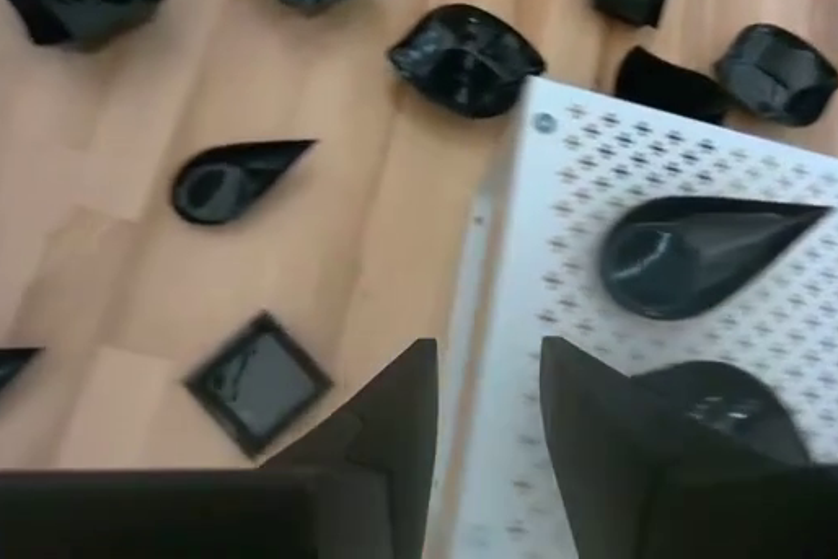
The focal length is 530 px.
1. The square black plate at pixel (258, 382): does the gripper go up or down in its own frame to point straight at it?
down
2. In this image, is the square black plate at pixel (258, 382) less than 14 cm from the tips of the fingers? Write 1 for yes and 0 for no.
0
